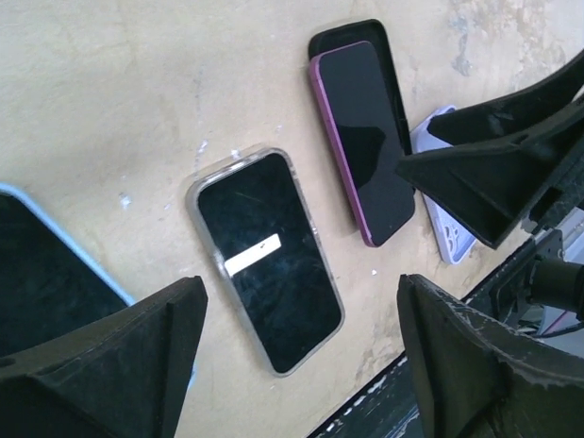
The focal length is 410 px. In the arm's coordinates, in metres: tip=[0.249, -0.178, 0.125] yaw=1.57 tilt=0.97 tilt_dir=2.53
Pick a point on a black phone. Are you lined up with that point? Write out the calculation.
Black phone: pixel (246, 207)
Going straight down, the gripper lands at: (181, 243)
Gap right in the picture ~ 0.039 m
Gap up in the picture ~ 0.020 m
Picture right, in the arm's axes = (cos(yaw), sin(yaw)) = (cos(1.57), sin(1.57)) = (0.001, 1.000)
Picture up, in the arm's axes = (-sin(yaw), cos(yaw)) = (-1.000, 0.001)
Move = gap right * picture right + gap up * picture up = 0.039 * (0.001, 1.000) + 0.020 * (-1.000, 0.001) = (-0.020, 0.039) m
Goal = tip + move = (0.249, -0.178) + (-0.020, 0.039) = (0.229, -0.139) m
Distance to move = sqrt((-0.020)**2 + 0.039**2) = 0.044 m
Lined up (within 0.02 m)? 0.044 >= 0.02, so no
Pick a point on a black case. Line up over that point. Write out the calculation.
Black case: pixel (363, 31)
Going straight down, the gripper lands at: (181, 243)
Gap right in the picture ~ 0.138 m
Gap up in the picture ~ 0.149 m
Picture right, in the arm's axes = (cos(yaw), sin(yaw)) = (cos(1.57), sin(1.57)) = (0.001, 1.000)
Picture up, in the arm's axes = (-sin(yaw), cos(yaw)) = (-1.000, 0.001)
Move = gap right * picture right + gap up * picture up = 0.138 * (0.001, 1.000) + 0.149 * (-1.000, 0.001) = (-0.149, 0.138) m
Goal = tip + move = (0.249, -0.178) + (-0.149, 0.138) = (0.100, -0.040) m
Distance to move = sqrt((-0.149)**2 + 0.138**2) = 0.203 m
Lined up before the move (within 0.02 m)? 0.203 >= 0.02, so no
